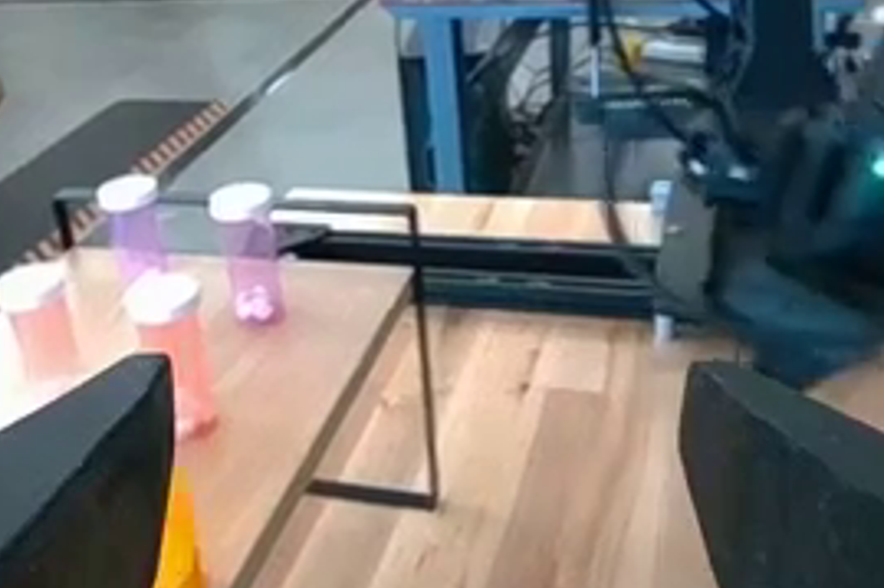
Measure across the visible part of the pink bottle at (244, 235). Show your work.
True span ≈ 6.6 cm
Edge pixels: (238, 184), (256, 324)
Apparent span = √((256 - 238)² + (324 - 184)²) = 141 px
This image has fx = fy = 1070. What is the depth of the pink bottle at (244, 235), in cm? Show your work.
Distance from the camera = focal length × true span / apparent span = 1070 × 6.6 / 141 = 50.1 cm
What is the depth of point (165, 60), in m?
4.480
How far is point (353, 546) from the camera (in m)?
0.565
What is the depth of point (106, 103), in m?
4.068
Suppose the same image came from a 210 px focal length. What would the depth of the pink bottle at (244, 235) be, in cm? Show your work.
Distance from the camera = focal length × true span / apparent span = 210 × 6.6 / 141 = 9.8 cm
